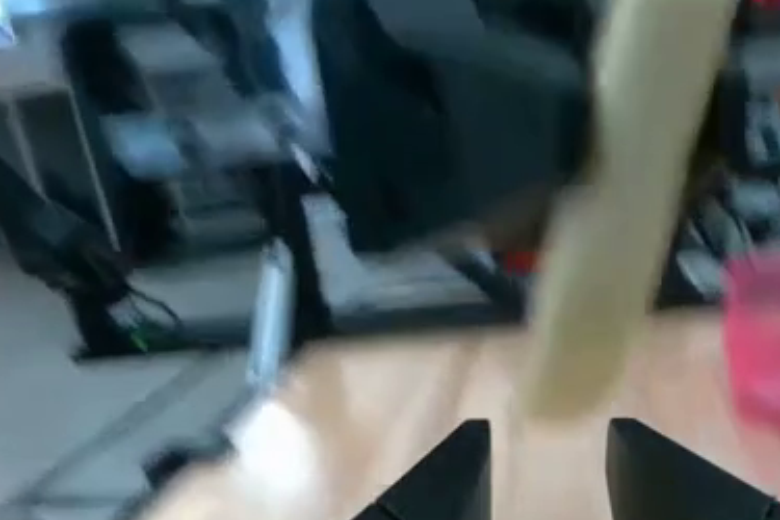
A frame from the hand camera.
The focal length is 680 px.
jaws-to-pale handle at (x=629, y=184) translation: Right 1.1 centimetres; up 4.1 centimetres; forward 0.4 centimetres.
